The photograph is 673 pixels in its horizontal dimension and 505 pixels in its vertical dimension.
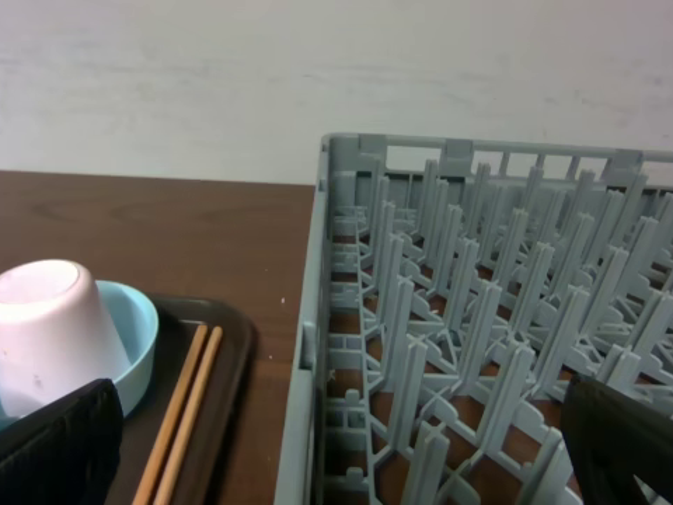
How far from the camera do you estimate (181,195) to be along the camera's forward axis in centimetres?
56.6

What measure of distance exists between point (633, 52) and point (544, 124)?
4.73 inches

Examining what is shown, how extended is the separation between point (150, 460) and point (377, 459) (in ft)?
0.418

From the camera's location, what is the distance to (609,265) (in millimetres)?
325

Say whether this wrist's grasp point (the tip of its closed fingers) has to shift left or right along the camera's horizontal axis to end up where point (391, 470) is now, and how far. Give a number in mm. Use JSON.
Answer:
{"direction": "right", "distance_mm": 33}

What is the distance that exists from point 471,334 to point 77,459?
255 millimetres

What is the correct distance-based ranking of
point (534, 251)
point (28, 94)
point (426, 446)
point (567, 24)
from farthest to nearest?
point (28, 94), point (567, 24), point (534, 251), point (426, 446)

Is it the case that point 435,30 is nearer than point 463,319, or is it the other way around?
point 463,319

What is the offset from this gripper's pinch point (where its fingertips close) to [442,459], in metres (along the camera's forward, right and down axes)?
(0.090, 0.044, 0.050)

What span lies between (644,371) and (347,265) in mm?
247

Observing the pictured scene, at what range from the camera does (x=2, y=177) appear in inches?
23.16

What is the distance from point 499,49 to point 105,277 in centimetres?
49.4

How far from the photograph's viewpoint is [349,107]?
565mm

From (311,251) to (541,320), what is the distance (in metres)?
0.213

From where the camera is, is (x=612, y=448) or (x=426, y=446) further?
(x=426, y=446)

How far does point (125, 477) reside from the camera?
0.816 ft

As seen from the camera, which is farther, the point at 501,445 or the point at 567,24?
the point at 567,24

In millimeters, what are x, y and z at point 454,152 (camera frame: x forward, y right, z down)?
(487, 127, -107)

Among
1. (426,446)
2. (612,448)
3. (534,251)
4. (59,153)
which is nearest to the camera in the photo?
(612,448)

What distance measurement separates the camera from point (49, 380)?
9.73 inches

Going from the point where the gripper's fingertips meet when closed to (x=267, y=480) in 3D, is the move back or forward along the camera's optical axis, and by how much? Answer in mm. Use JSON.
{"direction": "forward", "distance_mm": 161}

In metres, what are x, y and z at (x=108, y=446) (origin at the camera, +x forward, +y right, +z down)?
(0.091, -0.046, 0.039)

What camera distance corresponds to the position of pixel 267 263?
0.447m

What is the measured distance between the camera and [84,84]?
0.552 meters

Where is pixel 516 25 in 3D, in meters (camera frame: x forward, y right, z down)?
(0.521, 0.207, -0.261)

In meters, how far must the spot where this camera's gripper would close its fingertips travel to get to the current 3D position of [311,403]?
0.093

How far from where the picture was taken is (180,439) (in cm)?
26.8
